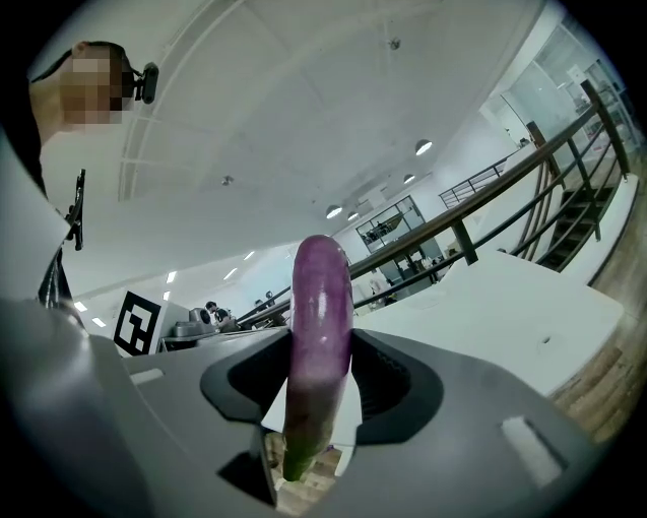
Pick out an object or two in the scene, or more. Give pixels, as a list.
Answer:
- long glossy purple eggplant (319, 335)

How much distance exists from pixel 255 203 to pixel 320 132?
7.255ft

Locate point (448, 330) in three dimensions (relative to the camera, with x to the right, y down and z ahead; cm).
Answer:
(38.6, 22.3, 37.3)

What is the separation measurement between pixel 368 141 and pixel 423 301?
4.831 meters

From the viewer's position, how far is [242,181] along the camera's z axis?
2700 millimetres

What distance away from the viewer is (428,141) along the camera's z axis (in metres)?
3.024

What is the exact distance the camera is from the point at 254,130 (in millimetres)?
1985

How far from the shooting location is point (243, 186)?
110.85 inches

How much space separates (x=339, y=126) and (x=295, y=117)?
1203mm

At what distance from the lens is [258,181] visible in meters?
2.970

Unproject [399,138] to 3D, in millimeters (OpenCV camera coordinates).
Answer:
(2551, -4026, 4021)

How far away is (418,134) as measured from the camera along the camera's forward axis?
12.989 ft

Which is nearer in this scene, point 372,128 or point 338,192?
point 372,128

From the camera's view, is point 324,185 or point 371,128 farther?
point 324,185

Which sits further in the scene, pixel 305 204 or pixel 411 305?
pixel 305 204

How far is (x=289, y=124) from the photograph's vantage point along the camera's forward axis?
2250mm

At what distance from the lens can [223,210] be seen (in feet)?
9.652

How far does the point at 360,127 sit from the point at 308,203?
105.74 inches
